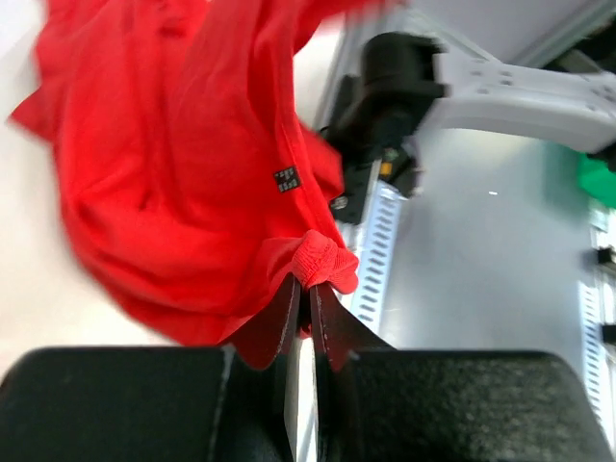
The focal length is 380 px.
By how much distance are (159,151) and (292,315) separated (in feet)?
0.895

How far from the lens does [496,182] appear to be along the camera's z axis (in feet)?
1.842

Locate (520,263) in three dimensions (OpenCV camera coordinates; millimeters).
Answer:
(297, 37, 531)

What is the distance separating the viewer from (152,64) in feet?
1.107

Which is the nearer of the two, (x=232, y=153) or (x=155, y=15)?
(x=232, y=153)

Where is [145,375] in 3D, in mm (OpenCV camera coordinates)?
(-14, 12, 33)

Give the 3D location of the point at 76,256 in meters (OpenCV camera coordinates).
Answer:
(-0.194, 0.016, 0.310)

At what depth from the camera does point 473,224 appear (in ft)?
1.689

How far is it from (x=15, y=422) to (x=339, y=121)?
1.389 ft

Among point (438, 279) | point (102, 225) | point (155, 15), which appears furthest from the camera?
point (438, 279)

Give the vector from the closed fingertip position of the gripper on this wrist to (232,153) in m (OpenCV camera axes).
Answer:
(-0.054, -0.077, 0.119)

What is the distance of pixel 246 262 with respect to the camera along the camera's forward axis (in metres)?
0.302

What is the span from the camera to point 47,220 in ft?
1.019

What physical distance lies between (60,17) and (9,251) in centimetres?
22.6

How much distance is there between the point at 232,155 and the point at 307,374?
21.5 centimetres

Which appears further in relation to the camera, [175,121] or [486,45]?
[486,45]

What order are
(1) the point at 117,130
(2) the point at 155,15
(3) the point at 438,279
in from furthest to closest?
(3) the point at 438,279 > (2) the point at 155,15 > (1) the point at 117,130

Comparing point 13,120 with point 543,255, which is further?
point 543,255

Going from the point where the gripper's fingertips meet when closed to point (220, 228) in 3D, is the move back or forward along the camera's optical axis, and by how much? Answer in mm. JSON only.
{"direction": "forward", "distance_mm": 157}

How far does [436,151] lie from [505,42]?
0.834 ft

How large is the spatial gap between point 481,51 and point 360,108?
41.2 centimetres

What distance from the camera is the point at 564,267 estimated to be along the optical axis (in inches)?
22.37

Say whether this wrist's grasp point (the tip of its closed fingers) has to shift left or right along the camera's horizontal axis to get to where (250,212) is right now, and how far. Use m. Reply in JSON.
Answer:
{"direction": "left", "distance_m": 0.044}

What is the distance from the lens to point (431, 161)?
1.701ft

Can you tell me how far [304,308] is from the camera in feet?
0.408

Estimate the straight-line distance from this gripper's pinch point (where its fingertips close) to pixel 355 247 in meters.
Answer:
0.280

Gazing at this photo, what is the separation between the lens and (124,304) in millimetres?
310
